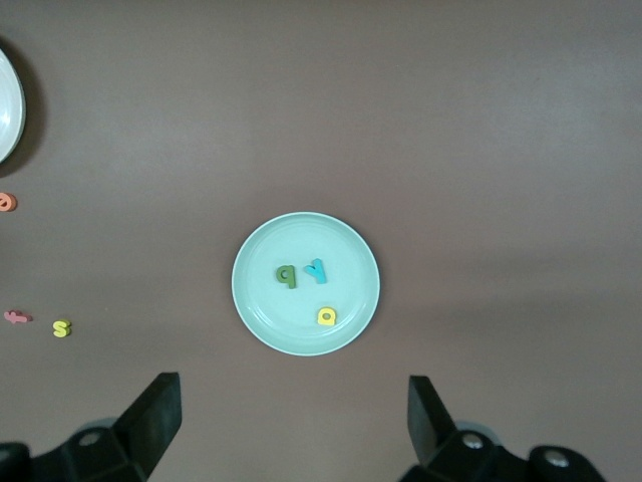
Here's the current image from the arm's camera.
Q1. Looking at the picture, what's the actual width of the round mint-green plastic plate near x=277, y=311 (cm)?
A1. 19.9

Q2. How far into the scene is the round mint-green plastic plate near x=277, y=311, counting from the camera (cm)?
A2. 55.0

